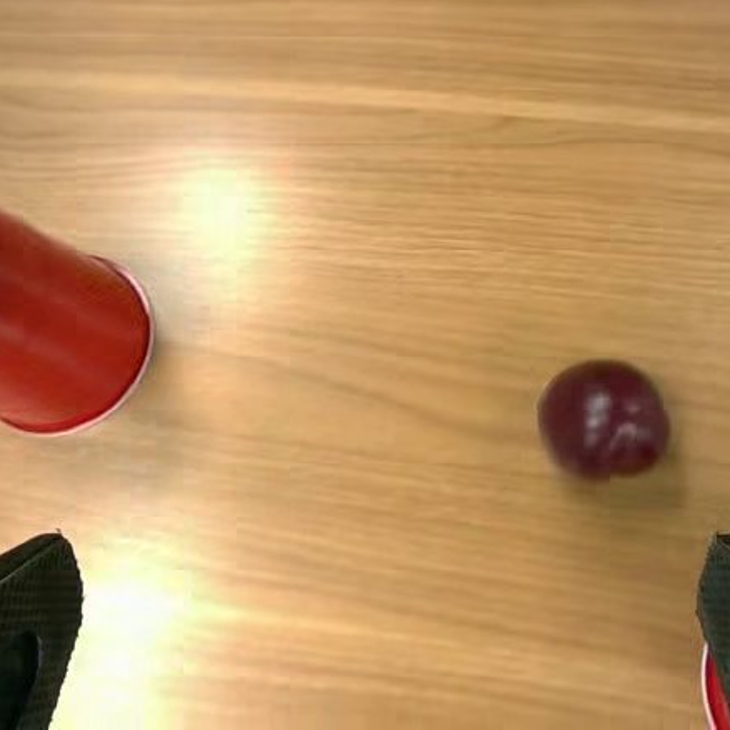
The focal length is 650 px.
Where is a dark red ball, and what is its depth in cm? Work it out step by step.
Pixel: (604, 420)
Edge pixels: (538, 427), (667, 411)
Size in the image = sqrt((667 - 538)**2 + (427 - 411)**2) = 130 px
Physical size ~ 5.2 cm
Distance from the camera = focal length * physical size / size in the image = 650 * 5.2 / 130 = 26.0 cm
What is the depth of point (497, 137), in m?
0.35
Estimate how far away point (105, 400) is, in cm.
30.9
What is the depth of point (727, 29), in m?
0.36
